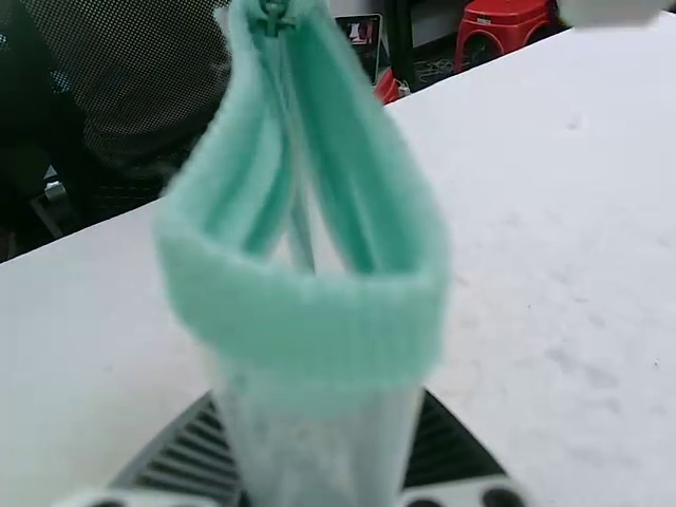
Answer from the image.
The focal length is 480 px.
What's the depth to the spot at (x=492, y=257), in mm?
340 millimeters
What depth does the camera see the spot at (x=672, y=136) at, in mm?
405 millimeters
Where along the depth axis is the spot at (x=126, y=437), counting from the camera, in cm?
28.5 centimeters
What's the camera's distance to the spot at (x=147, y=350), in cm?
33.5 centimeters
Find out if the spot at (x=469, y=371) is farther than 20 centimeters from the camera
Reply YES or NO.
YES
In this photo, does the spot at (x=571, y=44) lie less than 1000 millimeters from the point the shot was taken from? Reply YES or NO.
YES
